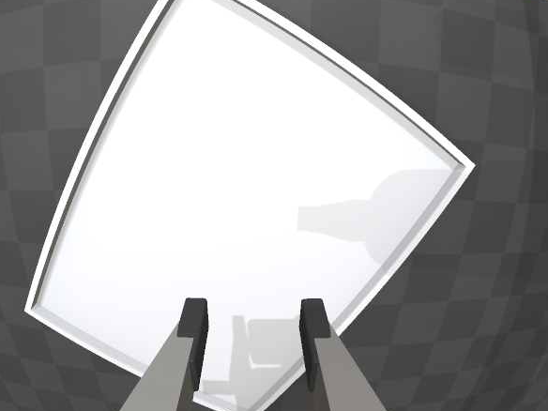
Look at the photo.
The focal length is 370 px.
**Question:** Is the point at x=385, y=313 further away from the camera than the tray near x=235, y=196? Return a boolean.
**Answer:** true

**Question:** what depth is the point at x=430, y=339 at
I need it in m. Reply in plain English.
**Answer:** The depth of the point at x=430, y=339 is 0.245 m.

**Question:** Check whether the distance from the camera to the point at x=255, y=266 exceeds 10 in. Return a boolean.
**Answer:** false

